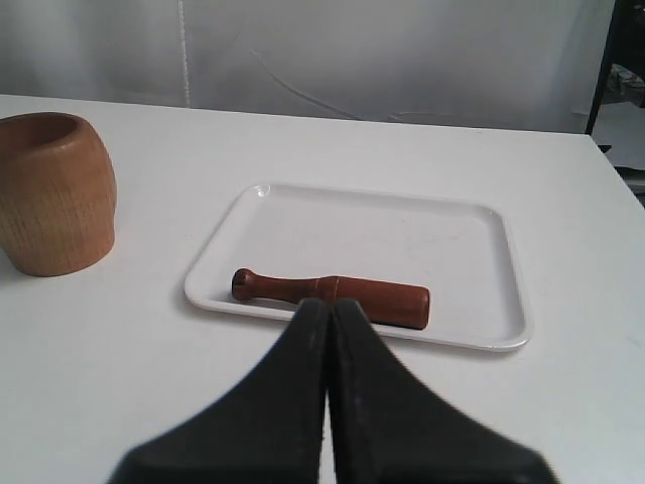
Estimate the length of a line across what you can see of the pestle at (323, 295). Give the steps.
True size ≈ 14.9 cm
Endpoints: (231, 283), (429, 309)
Apparent size = √((429 − 231)² + (309 − 283)²) = 200 px
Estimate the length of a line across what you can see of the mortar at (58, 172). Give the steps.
True size ≈ 13.2 cm
Endpoints: (58, 113), (58, 275)
Apparent size = 275 − 113 = 162 px
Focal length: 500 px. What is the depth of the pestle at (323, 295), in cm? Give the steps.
Distance = focal length × true size / apparent size = 500 × 14.9 / 200 = 37.2 cm
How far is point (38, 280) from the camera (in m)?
0.407
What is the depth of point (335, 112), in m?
0.831
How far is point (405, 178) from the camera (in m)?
0.576
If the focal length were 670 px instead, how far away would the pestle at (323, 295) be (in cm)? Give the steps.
Distance = focal length × true size / apparent size = 670 × 14.9 / 200 = 49.9 cm
